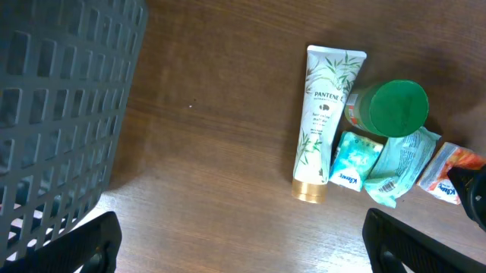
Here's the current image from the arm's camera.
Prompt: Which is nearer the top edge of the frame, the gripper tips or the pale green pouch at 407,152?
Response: The pale green pouch at 407,152 is nearer the top of the frame than the gripper tips.

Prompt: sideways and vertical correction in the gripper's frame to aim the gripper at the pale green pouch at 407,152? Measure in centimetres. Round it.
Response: Go 22 centimetres to the right and 9 centimetres down.

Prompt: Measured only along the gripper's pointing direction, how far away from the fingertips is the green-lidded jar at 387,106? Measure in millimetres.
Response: I'd say 191 millimetres.

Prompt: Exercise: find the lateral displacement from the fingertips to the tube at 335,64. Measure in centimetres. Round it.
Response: 12 centimetres to the right, roughly.

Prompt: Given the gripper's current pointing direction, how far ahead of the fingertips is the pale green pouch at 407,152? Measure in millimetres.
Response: 216 millimetres or so.

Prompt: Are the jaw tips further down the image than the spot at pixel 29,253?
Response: No.

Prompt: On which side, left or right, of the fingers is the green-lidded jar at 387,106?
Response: Easy: right.

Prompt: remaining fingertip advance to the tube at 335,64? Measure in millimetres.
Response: Estimated 265 millimetres.

